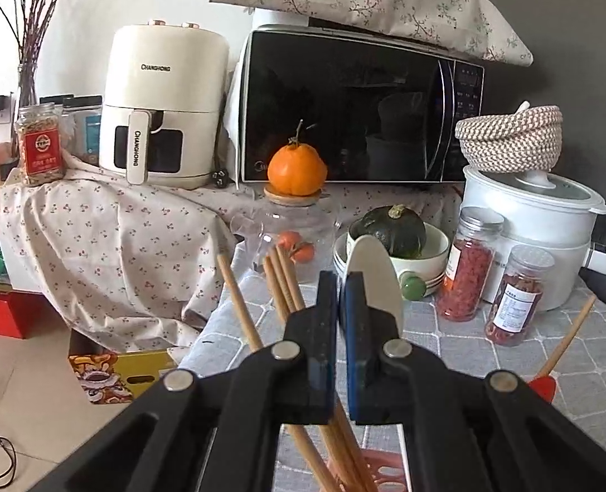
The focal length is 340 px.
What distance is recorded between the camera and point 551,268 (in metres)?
0.313

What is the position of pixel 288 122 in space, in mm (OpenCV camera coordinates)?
(-25, -190, 507)

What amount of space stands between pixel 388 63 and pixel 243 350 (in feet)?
1.571

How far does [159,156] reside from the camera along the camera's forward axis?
20.89 inches

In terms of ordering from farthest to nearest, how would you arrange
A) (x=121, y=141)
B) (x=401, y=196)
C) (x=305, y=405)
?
1. (x=401, y=196)
2. (x=121, y=141)
3. (x=305, y=405)

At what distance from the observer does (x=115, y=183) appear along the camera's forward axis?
0.526 metres

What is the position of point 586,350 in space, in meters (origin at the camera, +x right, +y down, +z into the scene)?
(0.361, 0.157, 0.322)

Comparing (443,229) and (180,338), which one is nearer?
(180,338)

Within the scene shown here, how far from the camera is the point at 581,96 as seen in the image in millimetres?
459

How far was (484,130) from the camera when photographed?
389mm

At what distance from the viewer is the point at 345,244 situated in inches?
19.67

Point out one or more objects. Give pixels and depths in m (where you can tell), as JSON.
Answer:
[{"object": "white spoon", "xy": [375, 275], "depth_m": 0.138}, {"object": "red spoon", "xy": [542, 389]}, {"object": "microwave", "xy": [355, 108], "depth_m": 0.521}]

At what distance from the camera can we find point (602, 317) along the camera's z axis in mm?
370

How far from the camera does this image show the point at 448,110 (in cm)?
54.7

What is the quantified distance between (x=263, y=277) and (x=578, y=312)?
0.489 metres

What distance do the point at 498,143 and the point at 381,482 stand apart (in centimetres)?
42.2

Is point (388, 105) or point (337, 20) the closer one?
point (337, 20)

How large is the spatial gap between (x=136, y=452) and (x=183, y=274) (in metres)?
0.547
